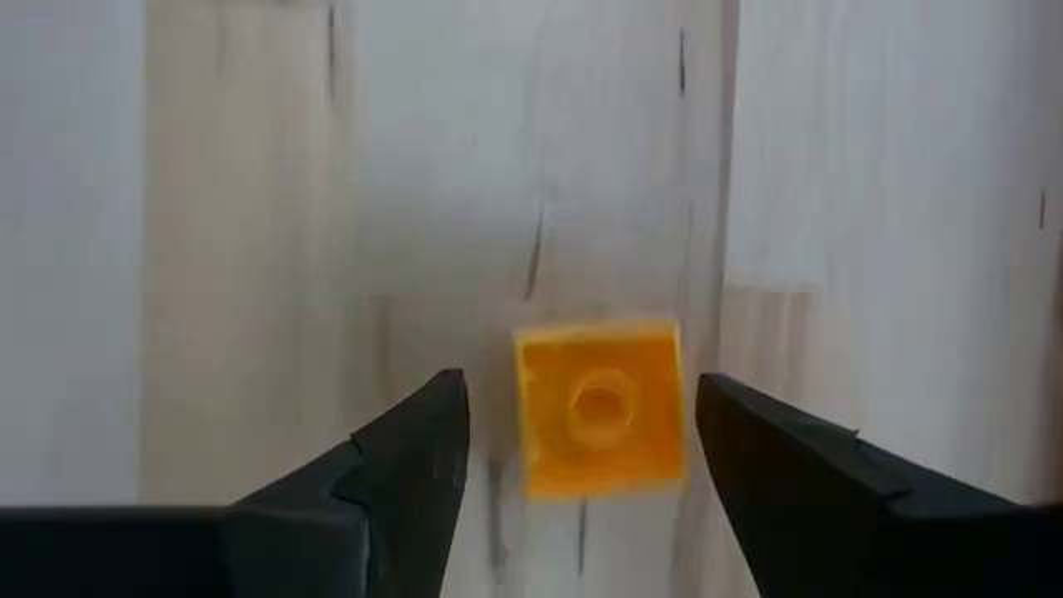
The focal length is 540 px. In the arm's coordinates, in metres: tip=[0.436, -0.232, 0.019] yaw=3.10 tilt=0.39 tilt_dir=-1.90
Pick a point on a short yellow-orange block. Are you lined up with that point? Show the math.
Short yellow-orange block: at (600, 381)
Where the gripper would land: (592, 393)
Error right in the picture ≈ 0.001 m
Error up in the picture ≈ 0.003 m
Picture right, in the arm's axes = (cos(yaw), sin(yaw)) = (cos(3.10), sin(3.10)) = (-0.999, 0.042)
Picture up, in the arm's axes = (-sin(yaw), cos(yaw)) = (-0.042, -0.999)
Move = error right · picture right + error up · picture up = 0.001 · (-0.999, 0.042) + 0.003 · (-0.042, -0.999) = (-0.001, -0.003) m
Goal = tip + move = (0.436, -0.232) + (-0.001, -0.003) = (0.435, -0.235) m
Distance to move = √((-0.001)² + (-0.003)²) = 0.003 m
Lined up (within 0.02 m)? 0.003 < 0.02, so yes
